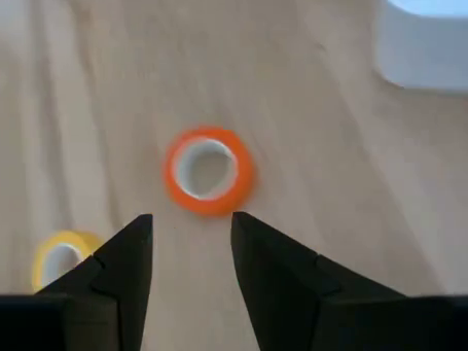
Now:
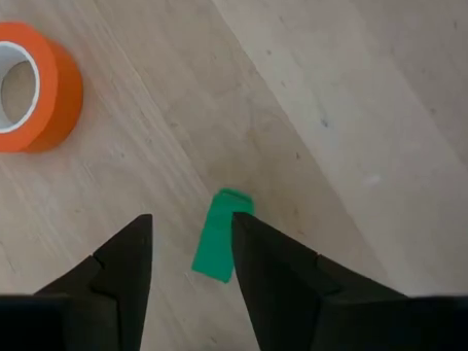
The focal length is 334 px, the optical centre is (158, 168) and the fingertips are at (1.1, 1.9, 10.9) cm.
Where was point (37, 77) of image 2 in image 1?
[233, 166]
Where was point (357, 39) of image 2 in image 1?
out of view
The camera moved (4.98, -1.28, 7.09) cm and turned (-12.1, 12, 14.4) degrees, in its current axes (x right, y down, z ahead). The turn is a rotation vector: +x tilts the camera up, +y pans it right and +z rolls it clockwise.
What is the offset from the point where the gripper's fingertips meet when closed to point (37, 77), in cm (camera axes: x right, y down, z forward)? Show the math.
In image 1: (233, 166)
Lens distortion: small
Without the rotation = (233, 166) rotated by (12.1, -12, -14.4) degrees = (152, 86)
Disparity in x = 152 - 37 = 115 px
Pixels from centre = 152 - 158 = -6 px
Depth = (focal length * move right - pixels from centre * move ahead) / disparity = (334 * 4.98 - (-6) * 7.09) / 115 = (1663.32 - (-42.54)) / 115 = 1705.86 / 115 = 14.8 cm
Right of the camera = (x - centre x) * depth / focal length = (37 - 158) * 14.8 / 334 = -5.4 cm
Down from the camera = (y - centre y) * depth / focal length = (77 - 168) * 14.8 / 334 = -4.0 cm
Offset = (right, down, depth) - fingertips = (-5.4, -4.0, 14.8) - (1.1, 1.9, 10.9) = (-6.5, -5.9, 3.9) cm
Is that point where the fingertips would close? no
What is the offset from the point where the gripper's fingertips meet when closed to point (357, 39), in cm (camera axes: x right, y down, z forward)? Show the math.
In image 1: out of view, so can't triangulate
Depth by eye ~ 13.8 cm
Right of the camera = (x - centre x) * depth / focal length = (357 - 158) * 13.8 / 334 = 8.2 cm
Down from the camera = (y - centre y) * depth / focal length = (39 - 168) * 13.8 / 334 = -5.3 cm
Offset = (right, down, depth) - fingertips = (8.2, -5.3, 13.8) - (1.1, 1.9, 10.9) = (7.1, -7.2, 2.9) cm
Is that point where the fingertips would close? no
